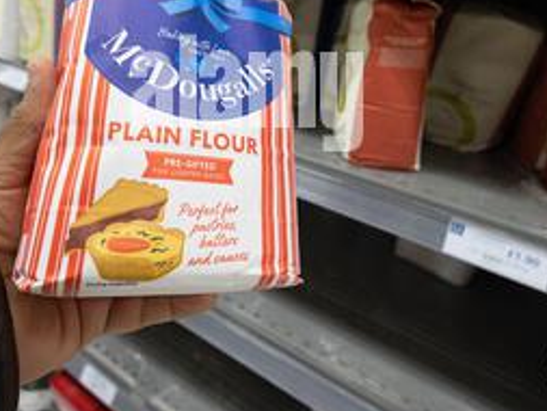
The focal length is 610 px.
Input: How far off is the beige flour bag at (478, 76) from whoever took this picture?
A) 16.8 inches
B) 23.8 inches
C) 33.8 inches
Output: B)
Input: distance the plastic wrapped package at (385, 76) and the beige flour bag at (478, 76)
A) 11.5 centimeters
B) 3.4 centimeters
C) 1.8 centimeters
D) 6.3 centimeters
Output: A)
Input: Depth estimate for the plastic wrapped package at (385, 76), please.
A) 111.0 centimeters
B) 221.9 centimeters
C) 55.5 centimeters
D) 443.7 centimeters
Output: C)
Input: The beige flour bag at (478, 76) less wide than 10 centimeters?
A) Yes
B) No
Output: A)
